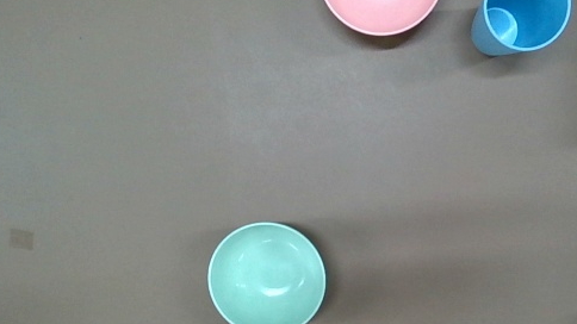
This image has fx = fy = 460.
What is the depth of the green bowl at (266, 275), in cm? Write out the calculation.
Real size ≈ 13.6 cm
Edges: (208, 279), (324, 279)
Apparent size = 324 - 208 = 116 px
Distance = focal length × real size / apparent size = 460 × 13.6 / 116 = 53.9 cm
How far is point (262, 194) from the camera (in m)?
0.57
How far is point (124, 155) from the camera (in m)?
0.57
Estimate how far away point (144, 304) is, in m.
0.59
